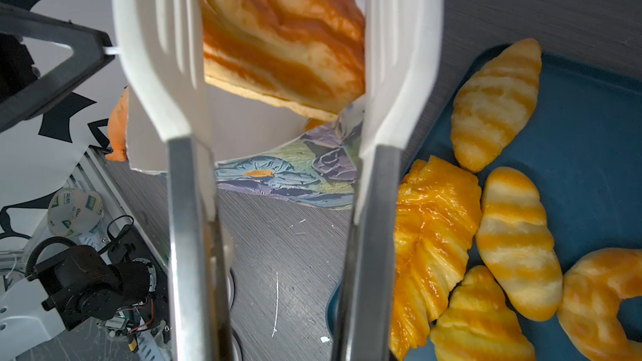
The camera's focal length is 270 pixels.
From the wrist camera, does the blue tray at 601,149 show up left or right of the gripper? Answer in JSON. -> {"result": "right"}
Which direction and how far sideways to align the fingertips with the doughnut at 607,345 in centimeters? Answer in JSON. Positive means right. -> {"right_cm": 26.8}
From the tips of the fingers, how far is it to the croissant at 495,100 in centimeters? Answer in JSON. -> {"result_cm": 29.4}
